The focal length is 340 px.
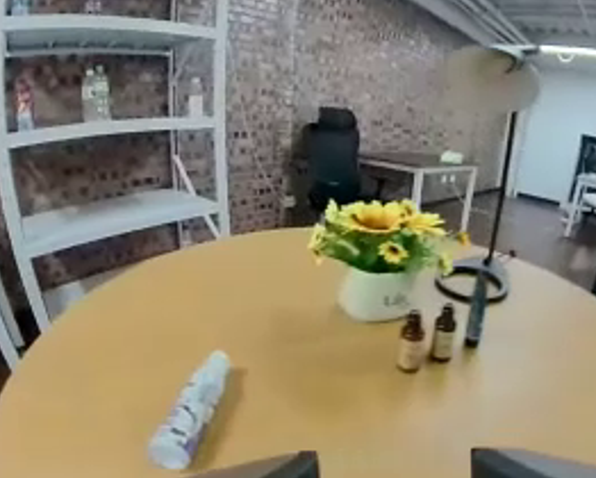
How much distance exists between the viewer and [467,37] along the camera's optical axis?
3911 millimetres

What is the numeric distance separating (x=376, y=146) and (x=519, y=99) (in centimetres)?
307.4

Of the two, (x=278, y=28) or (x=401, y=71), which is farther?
(x=401, y=71)

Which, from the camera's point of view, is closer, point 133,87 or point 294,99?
point 133,87

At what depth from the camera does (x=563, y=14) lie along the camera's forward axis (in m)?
3.03

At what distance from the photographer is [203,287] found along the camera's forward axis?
624 millimetres

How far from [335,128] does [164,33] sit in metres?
1.44

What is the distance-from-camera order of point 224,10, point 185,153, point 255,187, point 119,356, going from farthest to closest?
point 255,187, point 185,153, point 224,10, point 119,356

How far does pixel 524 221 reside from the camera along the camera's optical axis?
3851 millimetres

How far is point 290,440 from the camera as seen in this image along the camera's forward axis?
1.006 ft

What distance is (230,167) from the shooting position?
250.0cm

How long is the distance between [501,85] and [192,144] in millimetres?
2137

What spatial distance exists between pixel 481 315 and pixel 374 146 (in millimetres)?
3172

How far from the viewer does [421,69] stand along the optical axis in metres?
3.52

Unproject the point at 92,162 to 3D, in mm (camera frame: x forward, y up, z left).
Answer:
(1938, 445, 1192)

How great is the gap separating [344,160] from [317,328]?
2.31m

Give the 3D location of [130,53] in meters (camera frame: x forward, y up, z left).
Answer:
(1.869, 1.050, 0.986)

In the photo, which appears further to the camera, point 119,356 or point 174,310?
point 174,310

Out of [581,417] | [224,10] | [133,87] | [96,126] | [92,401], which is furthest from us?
[133,87]

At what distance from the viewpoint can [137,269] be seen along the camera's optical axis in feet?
2.33

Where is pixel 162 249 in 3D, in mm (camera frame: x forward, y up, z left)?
(2317, -58, 902)

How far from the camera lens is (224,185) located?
182.4 cm

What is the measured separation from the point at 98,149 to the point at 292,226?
1.56m
